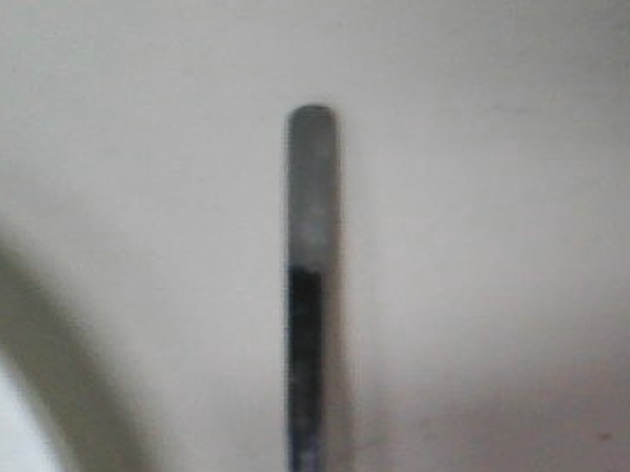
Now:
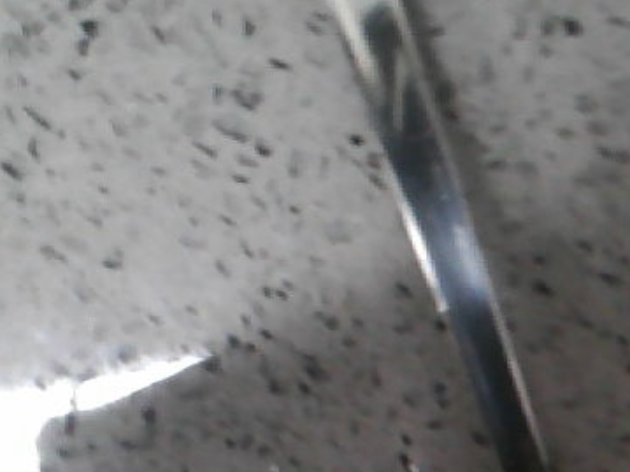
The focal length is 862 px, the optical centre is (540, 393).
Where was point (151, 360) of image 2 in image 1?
out of view
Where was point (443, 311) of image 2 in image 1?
out of view
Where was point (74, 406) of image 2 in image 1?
out of view
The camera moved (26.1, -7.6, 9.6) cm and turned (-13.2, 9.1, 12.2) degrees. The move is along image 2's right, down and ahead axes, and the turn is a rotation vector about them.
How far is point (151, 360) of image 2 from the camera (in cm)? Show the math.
Same point in image 1: out of view, so can't triangulate
Depth ~ 11.3 cm
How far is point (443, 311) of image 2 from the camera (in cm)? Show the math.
Same point in image 1: out of view, so can't triangulate
Depth ~ 11.9 cm
